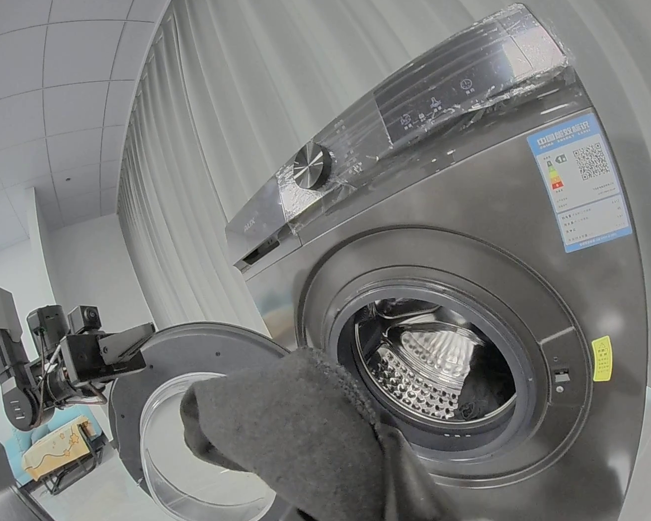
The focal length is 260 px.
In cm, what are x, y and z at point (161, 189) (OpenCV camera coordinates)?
(-137.0, -61.0, 198.9)

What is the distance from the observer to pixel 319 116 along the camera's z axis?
839 millimetres

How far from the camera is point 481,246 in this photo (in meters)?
0.232

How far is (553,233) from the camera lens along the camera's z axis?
0.180 metres

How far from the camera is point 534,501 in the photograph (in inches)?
8.58

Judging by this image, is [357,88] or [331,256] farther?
[357,88]

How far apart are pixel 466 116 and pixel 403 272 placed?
186 millimetres

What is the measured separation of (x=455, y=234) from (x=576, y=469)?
37.2 centimetres

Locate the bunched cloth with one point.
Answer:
(304,425)

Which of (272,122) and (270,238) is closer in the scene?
(270,238)

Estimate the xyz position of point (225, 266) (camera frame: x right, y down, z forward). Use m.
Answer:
(-0.567, 0.028, 1.443)

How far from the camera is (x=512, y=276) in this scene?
0.218 metres

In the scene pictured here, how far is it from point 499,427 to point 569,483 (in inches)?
5.77

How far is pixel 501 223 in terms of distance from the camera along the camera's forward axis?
0.692ft

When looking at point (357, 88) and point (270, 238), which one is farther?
point (357, 88)

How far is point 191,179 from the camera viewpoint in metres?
1.519

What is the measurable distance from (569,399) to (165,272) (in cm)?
288.7

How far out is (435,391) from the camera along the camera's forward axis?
1.892ft
